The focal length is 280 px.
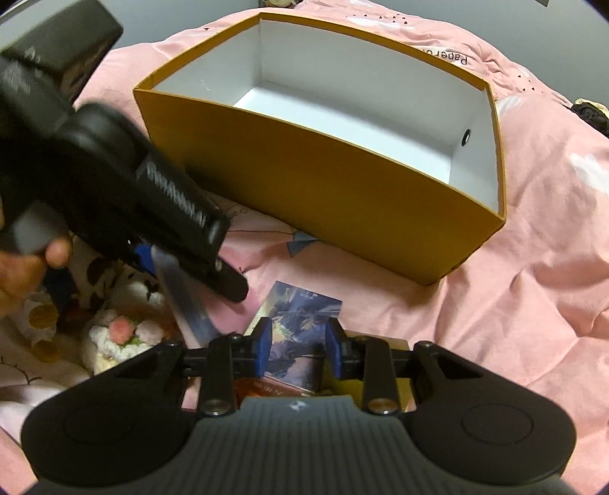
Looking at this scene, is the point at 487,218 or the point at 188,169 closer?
the point at 487,218

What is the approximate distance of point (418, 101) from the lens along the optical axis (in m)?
0.283

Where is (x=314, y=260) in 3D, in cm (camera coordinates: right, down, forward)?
(1.3, 0.4, 23.2)

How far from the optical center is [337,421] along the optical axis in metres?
0.051

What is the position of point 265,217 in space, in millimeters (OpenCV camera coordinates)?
(-29, -34, 248)

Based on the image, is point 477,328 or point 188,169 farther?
point 188,169

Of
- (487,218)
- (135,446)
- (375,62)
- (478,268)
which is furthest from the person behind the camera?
(375,62)

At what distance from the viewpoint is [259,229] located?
240 millimetres

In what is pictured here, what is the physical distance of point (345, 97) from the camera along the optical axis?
1.110 ft

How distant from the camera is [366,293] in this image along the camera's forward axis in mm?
217

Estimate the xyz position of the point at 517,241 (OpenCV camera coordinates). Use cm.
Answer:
(20.7, -1.3, 20.8)

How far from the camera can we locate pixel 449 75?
0.761 ft

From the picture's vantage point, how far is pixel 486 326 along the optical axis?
0.170 m

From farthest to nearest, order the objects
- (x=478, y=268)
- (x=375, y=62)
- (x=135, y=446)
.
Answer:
(x=375, y=62) > (x=478, y=268) > (x=135, y=446)

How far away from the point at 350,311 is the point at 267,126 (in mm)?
143

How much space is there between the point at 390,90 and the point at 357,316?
277 millimetres

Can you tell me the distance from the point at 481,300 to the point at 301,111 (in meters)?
0.298

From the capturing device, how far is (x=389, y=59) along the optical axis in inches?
10.36

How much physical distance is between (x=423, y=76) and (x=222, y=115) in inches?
9.44

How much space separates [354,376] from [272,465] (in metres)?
0.057

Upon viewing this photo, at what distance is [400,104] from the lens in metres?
0.304

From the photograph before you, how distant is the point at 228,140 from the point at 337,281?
13.8 centimetres

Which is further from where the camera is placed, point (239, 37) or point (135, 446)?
point (239, 37)
